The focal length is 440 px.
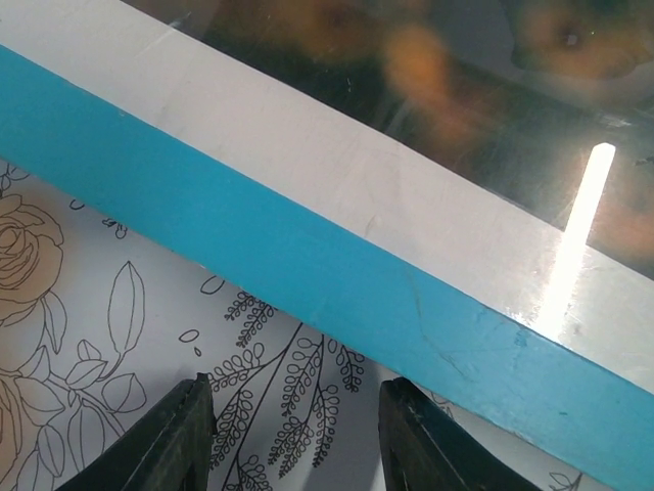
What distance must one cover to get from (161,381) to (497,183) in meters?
0.089

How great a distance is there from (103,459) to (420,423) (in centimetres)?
4.7

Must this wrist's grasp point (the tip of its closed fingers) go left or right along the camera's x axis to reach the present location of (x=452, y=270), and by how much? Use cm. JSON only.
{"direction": "right", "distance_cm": 3.4}

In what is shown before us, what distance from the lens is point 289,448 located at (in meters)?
0.098

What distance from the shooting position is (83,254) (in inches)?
3.82

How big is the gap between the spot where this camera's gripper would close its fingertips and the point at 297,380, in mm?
6

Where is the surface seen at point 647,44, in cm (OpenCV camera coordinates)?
(8.0, -5.0, 11.7)

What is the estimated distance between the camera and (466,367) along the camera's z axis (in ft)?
0.288

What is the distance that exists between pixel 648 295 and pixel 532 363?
38 mm

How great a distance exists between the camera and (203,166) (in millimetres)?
84

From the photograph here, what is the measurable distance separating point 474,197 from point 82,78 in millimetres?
92

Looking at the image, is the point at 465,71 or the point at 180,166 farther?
the point at 465,71

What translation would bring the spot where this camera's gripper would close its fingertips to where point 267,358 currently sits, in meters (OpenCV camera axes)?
(-0.007, -0.009, 0.005)

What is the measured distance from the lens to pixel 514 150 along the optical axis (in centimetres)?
10.8

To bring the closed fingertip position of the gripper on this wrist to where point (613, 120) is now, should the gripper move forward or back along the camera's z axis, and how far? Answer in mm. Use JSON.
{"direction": "forward", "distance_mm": 18}

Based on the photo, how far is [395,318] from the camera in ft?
0.284

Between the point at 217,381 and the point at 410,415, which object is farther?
the point at 217,381

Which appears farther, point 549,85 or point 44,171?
point 549,85

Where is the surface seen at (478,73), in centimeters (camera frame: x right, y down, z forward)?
(3.6, -4.2, 11.0)

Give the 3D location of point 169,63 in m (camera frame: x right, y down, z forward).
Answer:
(-0.036, -0.041, 0.097)

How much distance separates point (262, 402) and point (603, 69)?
116 millimetres

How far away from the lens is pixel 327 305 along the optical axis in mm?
85

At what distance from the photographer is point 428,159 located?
0.344 ft

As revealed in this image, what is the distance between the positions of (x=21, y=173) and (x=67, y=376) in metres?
0.049

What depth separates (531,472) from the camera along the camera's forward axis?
0.104 meters
